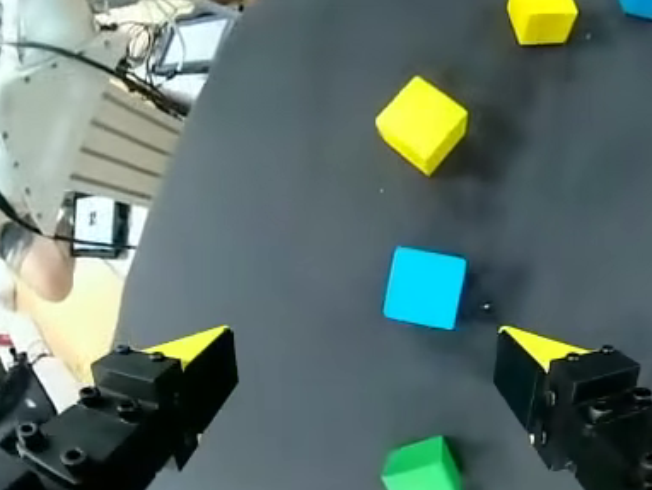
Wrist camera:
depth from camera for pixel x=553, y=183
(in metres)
0.151m
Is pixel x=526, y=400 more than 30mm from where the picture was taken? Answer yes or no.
Yes
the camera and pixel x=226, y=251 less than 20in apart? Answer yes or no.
Yes
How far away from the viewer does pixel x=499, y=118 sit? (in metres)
0.161m
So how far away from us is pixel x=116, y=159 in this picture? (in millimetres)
462mm
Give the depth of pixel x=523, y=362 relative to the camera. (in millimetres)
80mm
